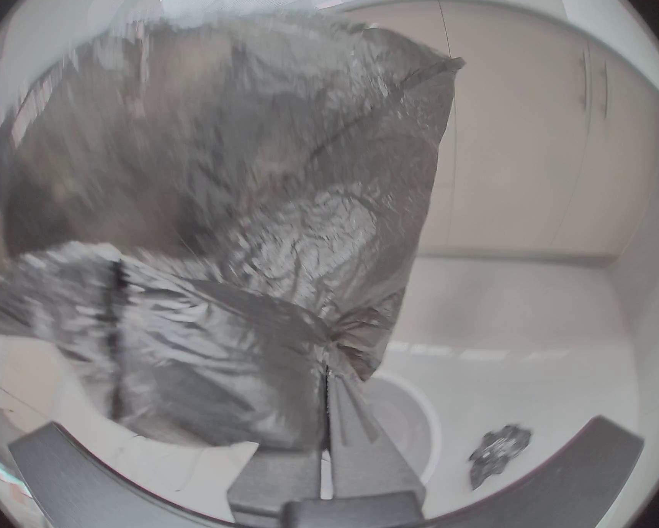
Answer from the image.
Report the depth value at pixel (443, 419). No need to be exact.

15 in

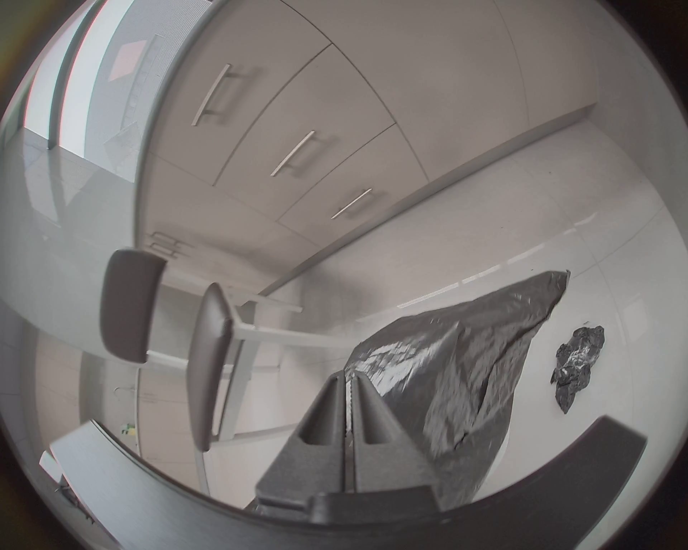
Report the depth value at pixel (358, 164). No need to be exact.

17 in

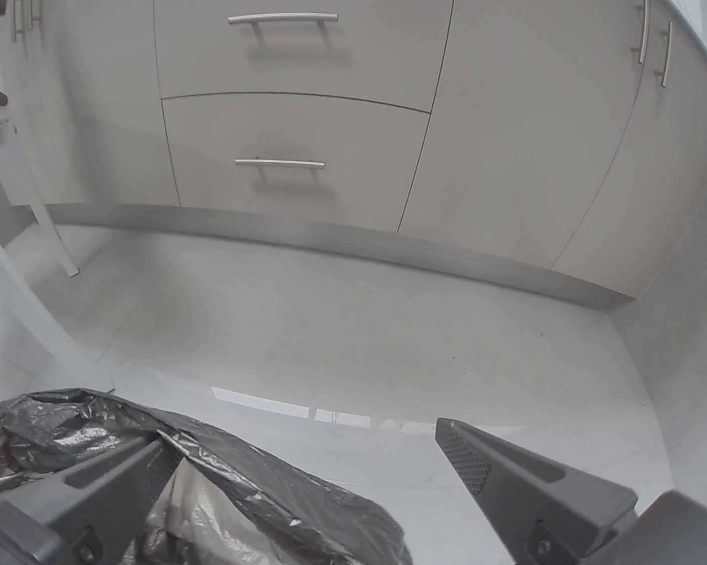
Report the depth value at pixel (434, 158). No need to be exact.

16 in

